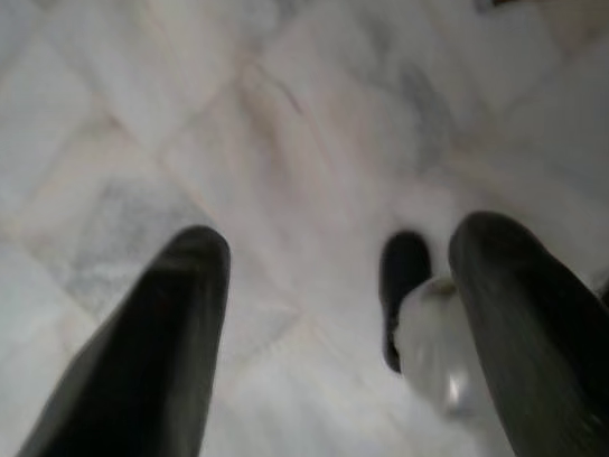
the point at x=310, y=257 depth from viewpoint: 25.8 in
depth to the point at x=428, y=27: 23.9 in
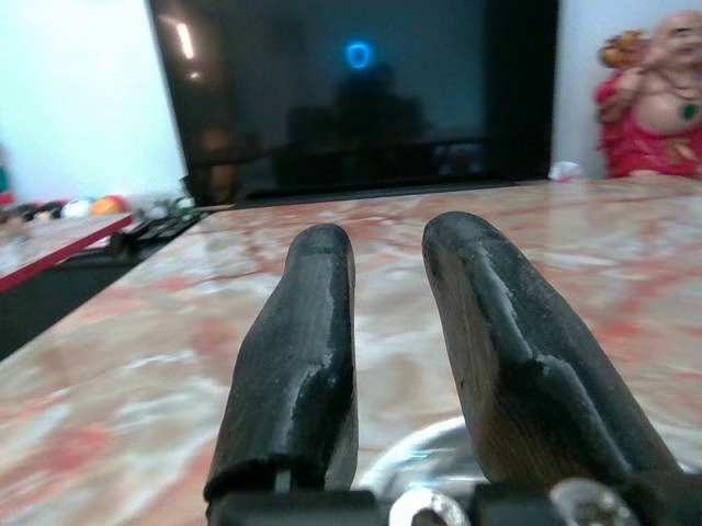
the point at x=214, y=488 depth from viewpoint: 2.4 in
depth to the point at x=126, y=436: 11.9 in
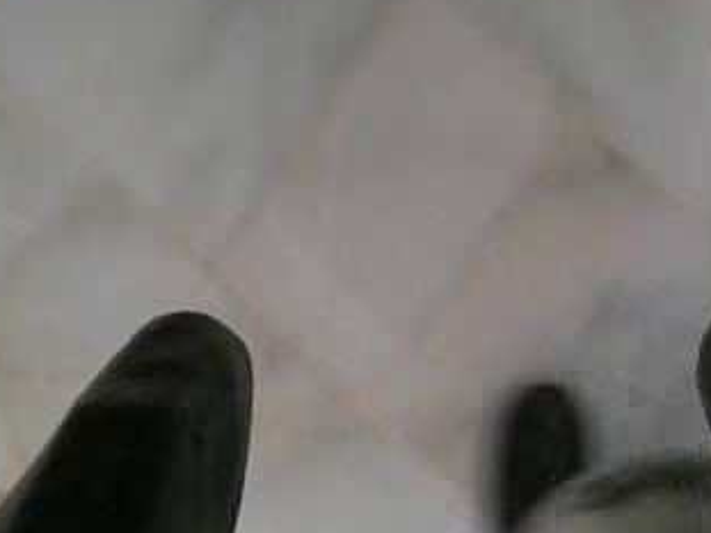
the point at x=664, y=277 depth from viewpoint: 24.8 in
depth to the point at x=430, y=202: 25.7 in
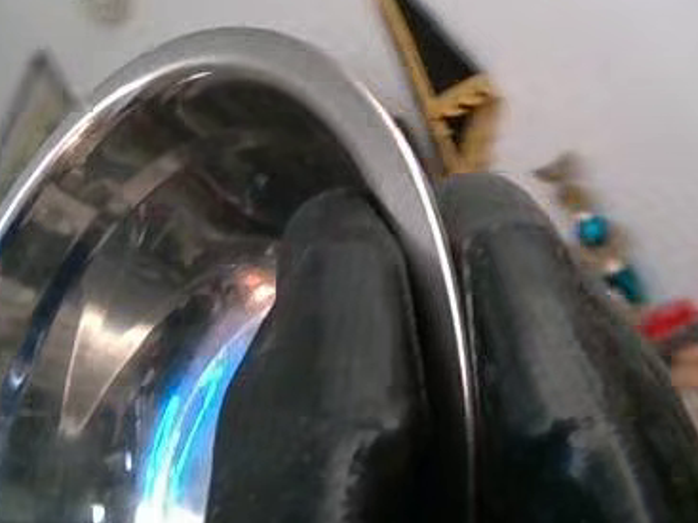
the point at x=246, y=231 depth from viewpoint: 6.3 in
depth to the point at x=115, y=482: 6.7 in
